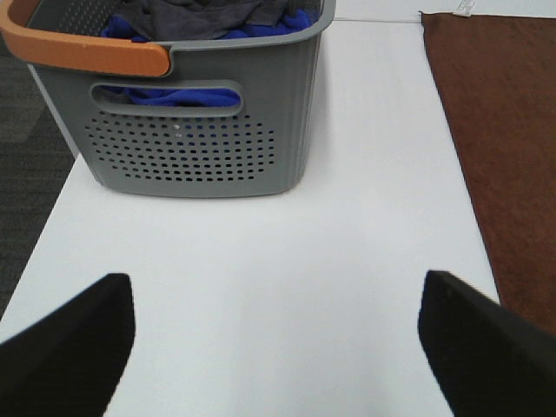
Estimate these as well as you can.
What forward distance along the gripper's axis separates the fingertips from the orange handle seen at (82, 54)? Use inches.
approximately 8.6 in

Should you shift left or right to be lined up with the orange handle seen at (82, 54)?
left

